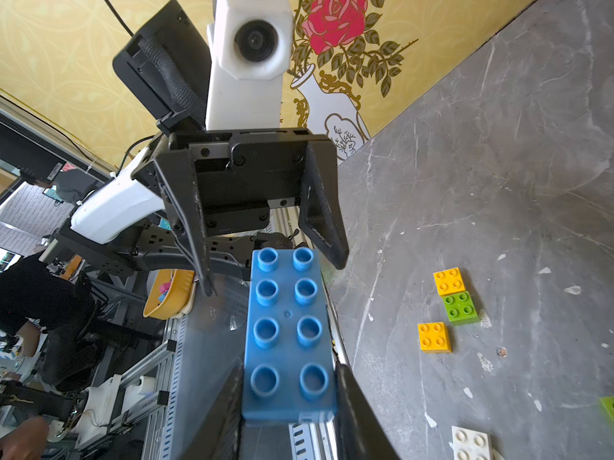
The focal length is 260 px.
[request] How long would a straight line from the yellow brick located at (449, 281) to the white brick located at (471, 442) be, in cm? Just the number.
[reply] 16.7
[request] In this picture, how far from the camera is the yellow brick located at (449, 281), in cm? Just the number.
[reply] 35.2
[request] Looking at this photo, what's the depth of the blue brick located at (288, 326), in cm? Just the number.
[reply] 9.6
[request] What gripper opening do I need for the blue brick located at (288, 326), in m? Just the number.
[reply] 0.031
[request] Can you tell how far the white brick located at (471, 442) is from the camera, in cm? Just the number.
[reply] 26.8
